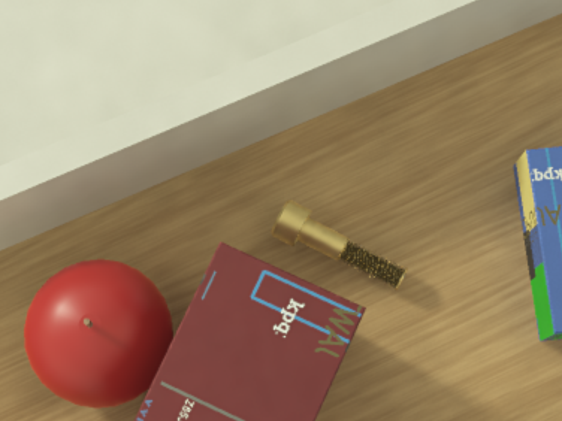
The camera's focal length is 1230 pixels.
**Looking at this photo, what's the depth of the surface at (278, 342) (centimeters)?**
48.6 cm

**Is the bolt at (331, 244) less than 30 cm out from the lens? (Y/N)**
N

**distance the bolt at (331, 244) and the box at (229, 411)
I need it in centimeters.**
10.8 cm

